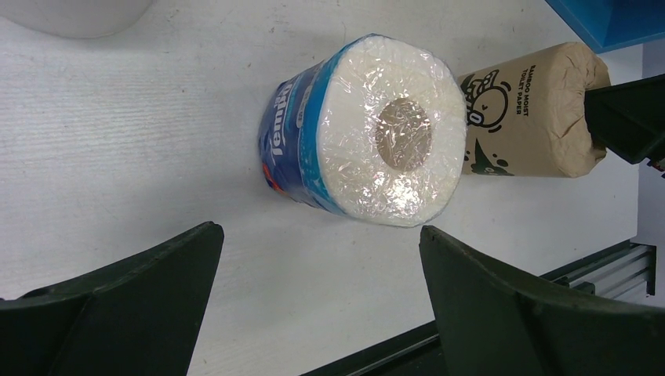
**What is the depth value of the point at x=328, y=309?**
30.5 centimetres

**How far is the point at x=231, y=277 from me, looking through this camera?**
26.1 centimetres

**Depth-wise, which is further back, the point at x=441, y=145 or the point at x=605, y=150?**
the point at x=605, y=150

